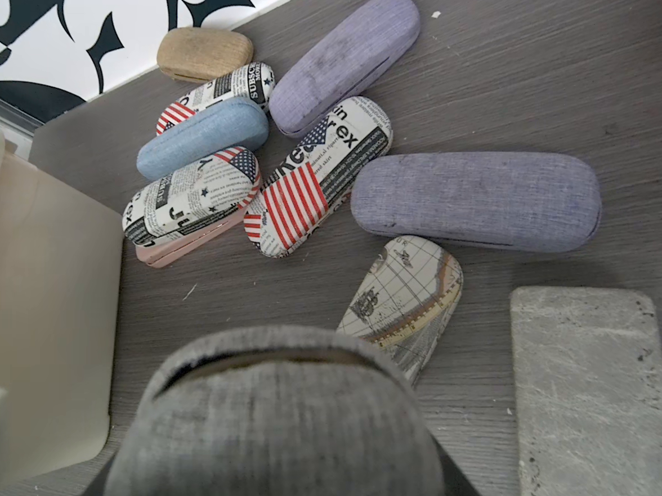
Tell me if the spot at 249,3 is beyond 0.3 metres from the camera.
Yes
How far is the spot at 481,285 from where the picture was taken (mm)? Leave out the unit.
290
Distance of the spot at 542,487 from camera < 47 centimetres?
Yes
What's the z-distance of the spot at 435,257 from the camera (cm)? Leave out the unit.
27.4
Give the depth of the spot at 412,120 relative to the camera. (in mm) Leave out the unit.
342
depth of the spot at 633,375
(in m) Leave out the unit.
0.213
